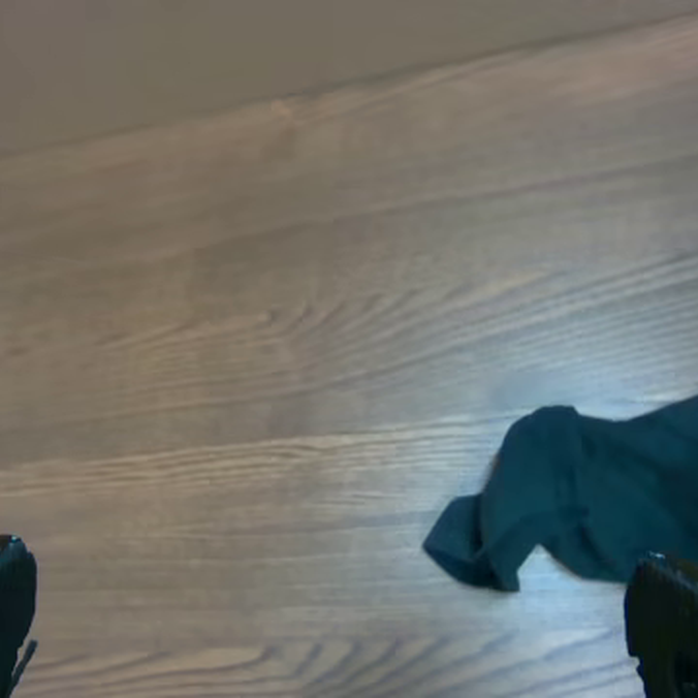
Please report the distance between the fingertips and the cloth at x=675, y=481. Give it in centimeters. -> Approximately 44.4cm.
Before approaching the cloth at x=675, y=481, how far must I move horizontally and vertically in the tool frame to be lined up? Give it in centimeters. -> 24.8cm right; 21.5cm down.
